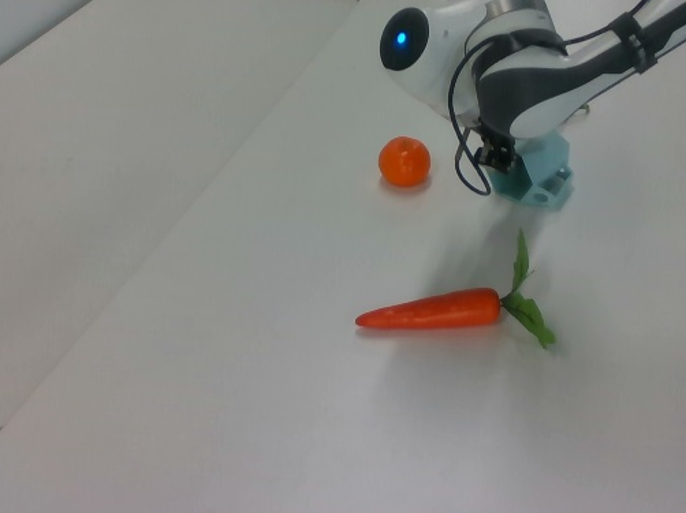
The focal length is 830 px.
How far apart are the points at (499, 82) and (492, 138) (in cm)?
23.9
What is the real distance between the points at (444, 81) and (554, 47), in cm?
12.1
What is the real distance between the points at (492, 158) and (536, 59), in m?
0.258
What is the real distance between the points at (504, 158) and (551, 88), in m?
0.302
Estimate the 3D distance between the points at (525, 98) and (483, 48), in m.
0.076
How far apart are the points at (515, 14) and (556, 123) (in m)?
0.118
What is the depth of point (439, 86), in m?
0.898
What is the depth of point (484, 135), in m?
1.057
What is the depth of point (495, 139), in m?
1.063
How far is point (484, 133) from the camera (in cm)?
104.5
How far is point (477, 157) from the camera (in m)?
1.071
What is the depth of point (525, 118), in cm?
82.5
